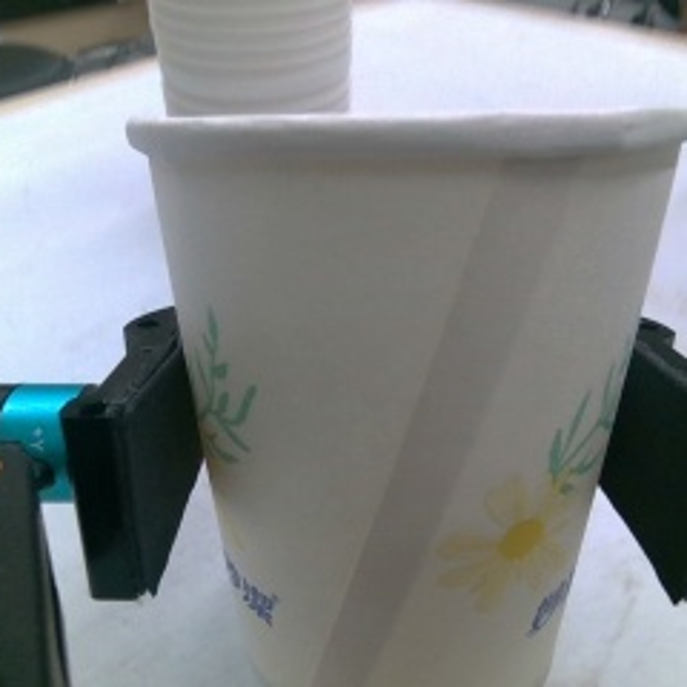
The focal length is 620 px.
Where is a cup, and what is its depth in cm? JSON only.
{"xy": [253, 52], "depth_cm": 20.1}
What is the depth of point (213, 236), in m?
0.066
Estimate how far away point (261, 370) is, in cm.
7.0
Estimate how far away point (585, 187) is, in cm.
5.8
